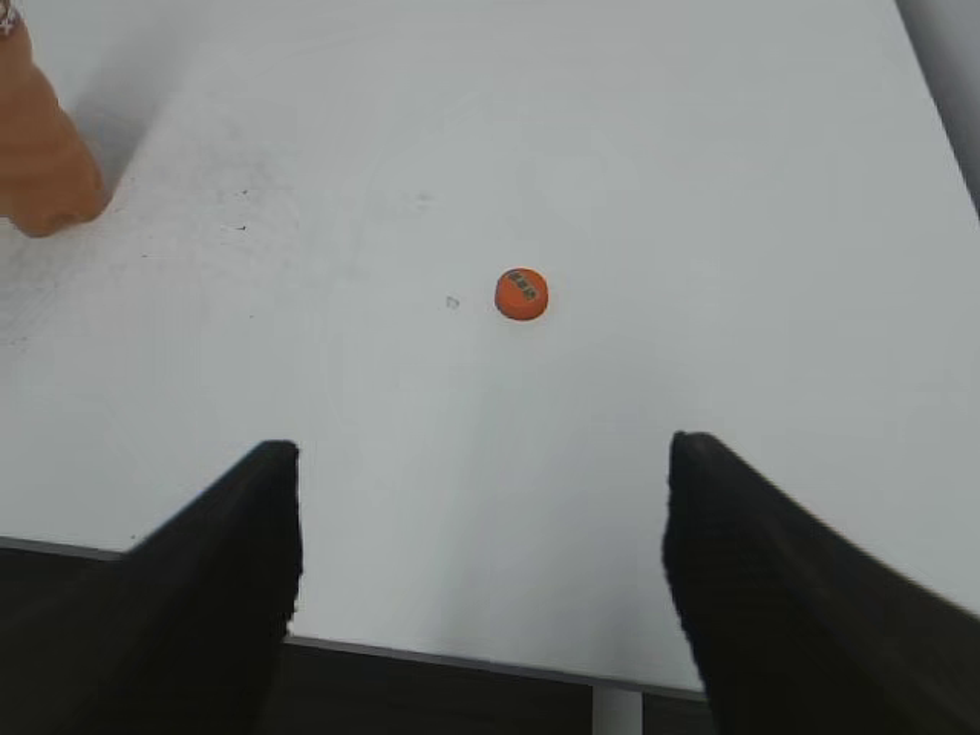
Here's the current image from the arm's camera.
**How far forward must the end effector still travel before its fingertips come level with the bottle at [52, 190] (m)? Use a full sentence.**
Depth-wise, along the approach, the bottle at [52, 190] lies in front of the fingers by 0.31 m.

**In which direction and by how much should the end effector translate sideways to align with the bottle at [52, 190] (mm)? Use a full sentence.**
Taken left-right from the claw, the bottle at [52, 190] is located 227 mm to the left.

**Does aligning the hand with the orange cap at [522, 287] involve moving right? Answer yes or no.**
Yes

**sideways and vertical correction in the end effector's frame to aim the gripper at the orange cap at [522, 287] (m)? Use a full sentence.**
In the gripper's own frame, pointing the fingers straight at the orange cap at [522, 287] calls for a shift of 0.03 m to the right and 0.07 m down.

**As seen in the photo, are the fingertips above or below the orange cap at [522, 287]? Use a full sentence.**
The fingertips appear below the orange cap at [522, 287] in the photo.

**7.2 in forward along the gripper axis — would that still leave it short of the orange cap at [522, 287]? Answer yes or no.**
Yes

